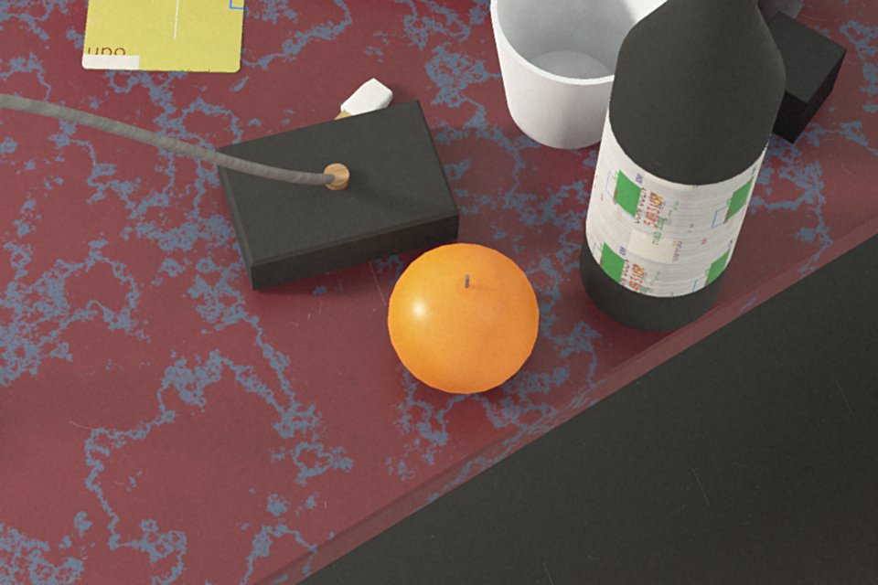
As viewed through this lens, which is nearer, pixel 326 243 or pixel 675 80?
pixel 675 80

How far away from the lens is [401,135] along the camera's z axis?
3.621 feet

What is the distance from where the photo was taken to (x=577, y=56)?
1.162 metres

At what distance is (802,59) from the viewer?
1119 millimetres

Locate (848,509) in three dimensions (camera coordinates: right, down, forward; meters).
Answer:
(0.399, 0.212, 2.050)

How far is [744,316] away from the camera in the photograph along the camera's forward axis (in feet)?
7.036

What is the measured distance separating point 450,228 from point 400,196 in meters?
0.032

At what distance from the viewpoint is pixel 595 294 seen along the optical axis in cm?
108.6

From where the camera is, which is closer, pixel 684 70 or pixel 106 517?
pixel 684 70

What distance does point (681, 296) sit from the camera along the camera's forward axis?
1.056 meters

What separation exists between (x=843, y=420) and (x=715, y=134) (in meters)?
1.222

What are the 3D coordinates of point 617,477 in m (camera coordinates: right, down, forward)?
(0.175, 0.181, 2.058)

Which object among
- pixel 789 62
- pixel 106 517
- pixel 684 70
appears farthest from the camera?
pixel 789 62

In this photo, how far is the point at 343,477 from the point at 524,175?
7.85 inches

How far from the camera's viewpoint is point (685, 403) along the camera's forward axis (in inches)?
82.57

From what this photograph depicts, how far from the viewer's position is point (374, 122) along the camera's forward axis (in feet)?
3.632

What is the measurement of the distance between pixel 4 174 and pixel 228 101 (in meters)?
0.127
